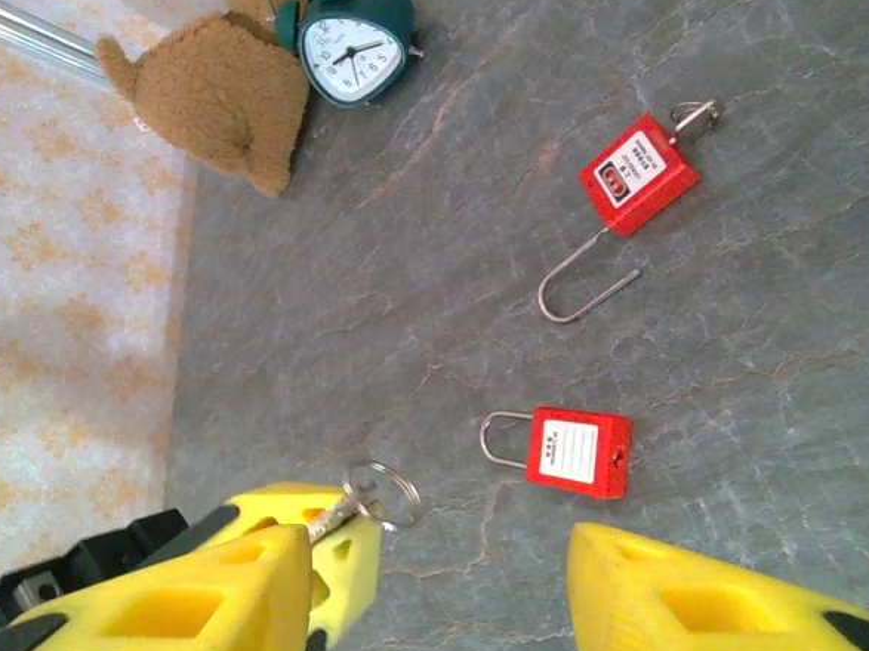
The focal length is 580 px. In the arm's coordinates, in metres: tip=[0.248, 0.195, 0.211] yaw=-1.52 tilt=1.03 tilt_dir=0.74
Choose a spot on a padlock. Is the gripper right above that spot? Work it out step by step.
Padlock: at (578, 449)
Spot straight below the gripper: (804, 515)
Gap right in the image ≈ -0.086 m
Gap up in the image ≈ 0.029 m
Image right, in the arm's axes = (cos(yaw), sin(yaw)) = (cos(-1.52), sin(-1.52)) = (0.051, -0.999)
Image up, in the arm's axes = (-sin(yaw), cos(yaw)) = (0.999, 0.051)
Move = gap right × image right + gap up × image up = -0.086 × (0.051, -0.999) + 0.029 × (0.999, 0.051) = (0.025, 0.087) m
Target = tip + move = (0.248, 0.195) + (0.025, 0.087) = (0.273, 0.282) m
Distance to move = √(0.025² + 0.087²) = 0.091 m
Lined up (within 0.02 m)? 0.091 ≥ 0.02, so no
